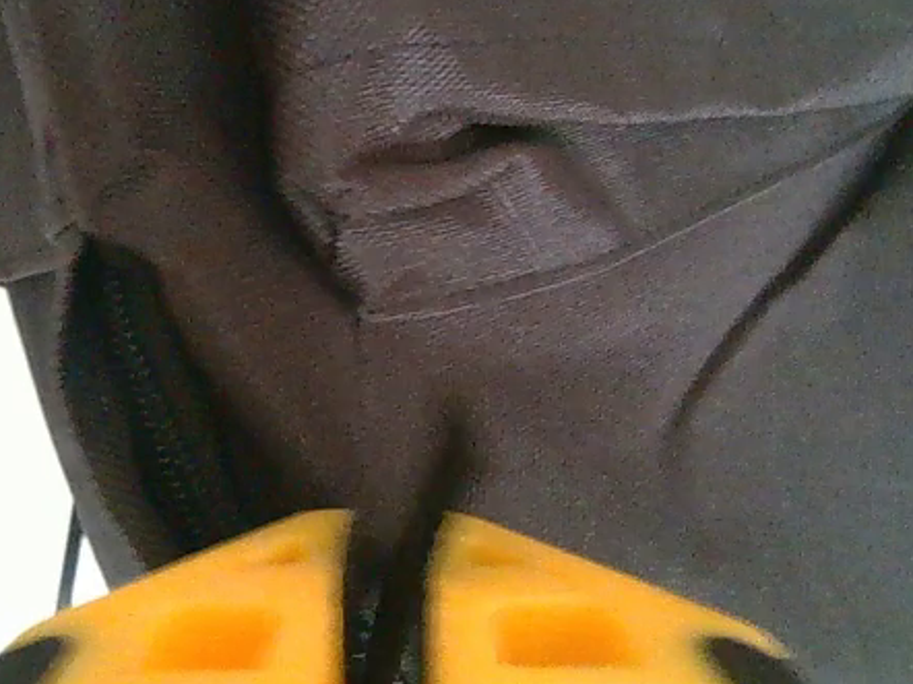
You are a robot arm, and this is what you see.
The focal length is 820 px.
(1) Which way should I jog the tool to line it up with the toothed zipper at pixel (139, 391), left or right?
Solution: left
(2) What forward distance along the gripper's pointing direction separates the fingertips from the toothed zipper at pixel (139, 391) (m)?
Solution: 0.012 m
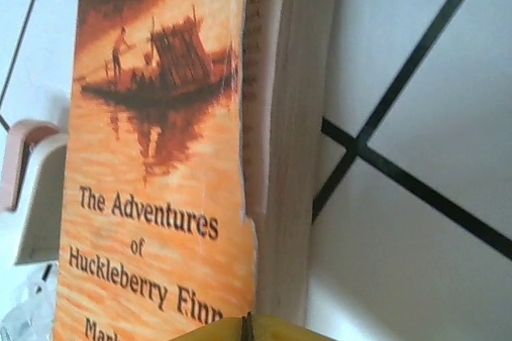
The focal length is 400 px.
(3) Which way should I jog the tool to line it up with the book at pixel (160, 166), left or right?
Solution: left
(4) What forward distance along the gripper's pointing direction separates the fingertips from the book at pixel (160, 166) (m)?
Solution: 0.043 m
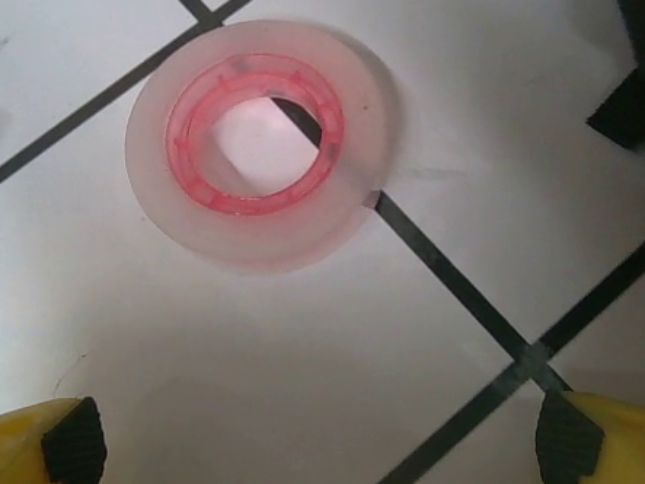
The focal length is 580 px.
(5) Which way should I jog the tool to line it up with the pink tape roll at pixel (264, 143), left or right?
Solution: left
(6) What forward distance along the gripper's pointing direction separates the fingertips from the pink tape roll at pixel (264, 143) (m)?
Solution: 0.048 m
